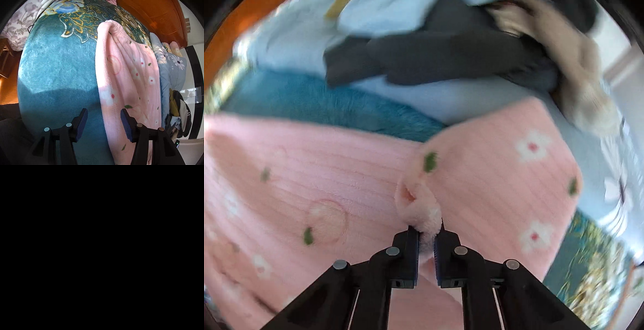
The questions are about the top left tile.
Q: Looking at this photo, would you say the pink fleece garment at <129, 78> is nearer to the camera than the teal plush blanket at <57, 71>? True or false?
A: False
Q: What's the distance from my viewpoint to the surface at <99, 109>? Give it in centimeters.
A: In camera coordinates, the surface at <99, 109> has a depth of 15.0 centimeters.
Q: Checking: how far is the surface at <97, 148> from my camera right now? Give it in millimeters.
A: The z-distance from the camera to the surface at <97, 148> is 134 millimeters.
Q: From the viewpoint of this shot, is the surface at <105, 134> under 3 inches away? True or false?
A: False
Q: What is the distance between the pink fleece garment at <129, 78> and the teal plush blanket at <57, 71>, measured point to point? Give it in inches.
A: The Euclidean distance from the pink fleece garment at <129, 78> to the teal plush blanket at <57, 71> measures 5.5 inches.
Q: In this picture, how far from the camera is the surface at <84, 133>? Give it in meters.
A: The camera is separated from the surface at <84, 133> by 0.126 meters.
